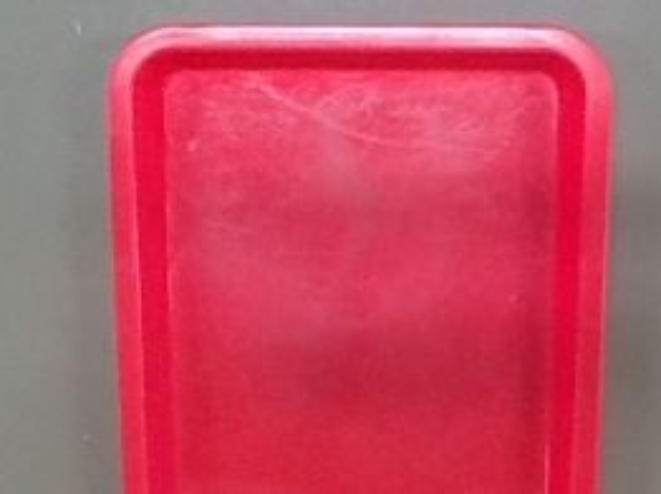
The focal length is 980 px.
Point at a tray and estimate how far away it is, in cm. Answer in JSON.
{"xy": [364, 210], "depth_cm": 55.1}
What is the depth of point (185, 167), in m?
0.55
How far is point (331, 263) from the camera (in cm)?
55.6
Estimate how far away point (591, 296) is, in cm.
53.8
